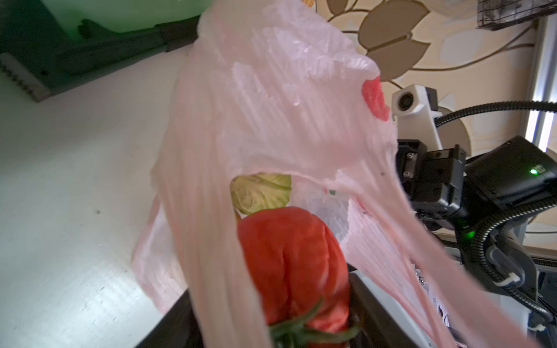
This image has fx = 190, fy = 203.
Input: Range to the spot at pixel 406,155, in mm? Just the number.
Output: 219
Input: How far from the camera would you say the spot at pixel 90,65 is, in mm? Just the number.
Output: 156
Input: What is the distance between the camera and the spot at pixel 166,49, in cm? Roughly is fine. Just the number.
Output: 21
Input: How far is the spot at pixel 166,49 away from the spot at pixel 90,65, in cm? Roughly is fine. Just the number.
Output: 8
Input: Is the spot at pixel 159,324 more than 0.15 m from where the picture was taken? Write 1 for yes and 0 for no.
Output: 0
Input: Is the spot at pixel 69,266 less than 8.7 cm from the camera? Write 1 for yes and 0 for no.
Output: 0
